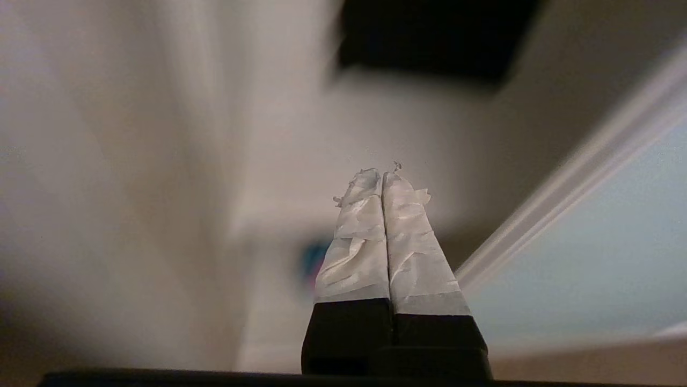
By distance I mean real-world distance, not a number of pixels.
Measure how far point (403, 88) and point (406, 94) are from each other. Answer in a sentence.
The distance separating point (403, 88) and point (406, 94) is roughly 1.4 cm.
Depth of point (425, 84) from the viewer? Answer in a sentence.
The photo places point (425, 84) at a depth of 72.6 cm.
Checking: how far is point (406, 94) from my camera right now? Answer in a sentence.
Measured from the camera, point (406, 94) is 71.6 cm away.
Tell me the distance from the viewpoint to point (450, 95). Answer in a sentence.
From the viewpoint of this photo, point (450, 95) is 73.1 cm away.
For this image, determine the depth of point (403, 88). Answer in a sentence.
The distance from the camera to point (403, 88) is 71.3 cm.
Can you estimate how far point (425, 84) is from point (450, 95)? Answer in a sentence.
distance from point (450, 95) to point (425, 84) is roughly 5.9 cm
